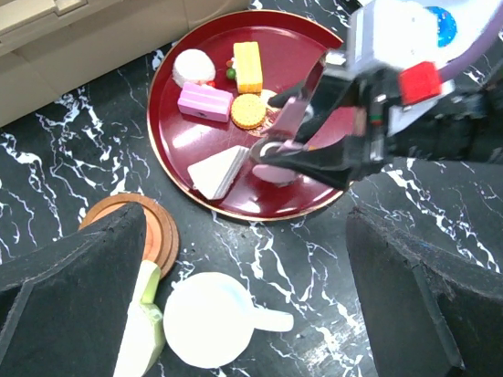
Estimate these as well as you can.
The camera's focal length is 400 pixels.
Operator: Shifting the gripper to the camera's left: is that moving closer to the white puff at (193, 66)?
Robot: Yes
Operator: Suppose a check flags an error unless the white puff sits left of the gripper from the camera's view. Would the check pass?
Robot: Yes
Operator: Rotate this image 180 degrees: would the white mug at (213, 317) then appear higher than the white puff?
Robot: Yes
